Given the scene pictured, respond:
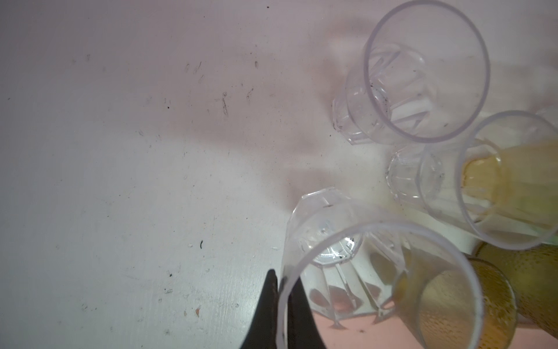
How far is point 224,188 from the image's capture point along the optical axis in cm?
20.0

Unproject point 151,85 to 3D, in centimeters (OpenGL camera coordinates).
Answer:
(-12.8, 8.0, -19.5)

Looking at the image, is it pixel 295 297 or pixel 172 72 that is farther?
pixel 172 72

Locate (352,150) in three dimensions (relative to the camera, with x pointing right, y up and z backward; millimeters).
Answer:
(78, 21, -210)

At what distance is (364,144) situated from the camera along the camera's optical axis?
211 millimetres

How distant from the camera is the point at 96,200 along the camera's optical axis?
0.626 ft

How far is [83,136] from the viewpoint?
190 millimetres

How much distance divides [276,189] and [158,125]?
0.436ft

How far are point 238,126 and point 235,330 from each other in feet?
0.641

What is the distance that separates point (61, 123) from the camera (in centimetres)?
18.9

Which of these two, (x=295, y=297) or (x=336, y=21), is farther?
(x=336, y=21)

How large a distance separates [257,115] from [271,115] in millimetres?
14

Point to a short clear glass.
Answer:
(332, 242)

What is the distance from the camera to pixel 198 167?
0.198 meters

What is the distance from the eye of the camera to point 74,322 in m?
0.189

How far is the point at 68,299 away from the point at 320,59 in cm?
33.6

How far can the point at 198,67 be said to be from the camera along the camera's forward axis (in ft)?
0.652
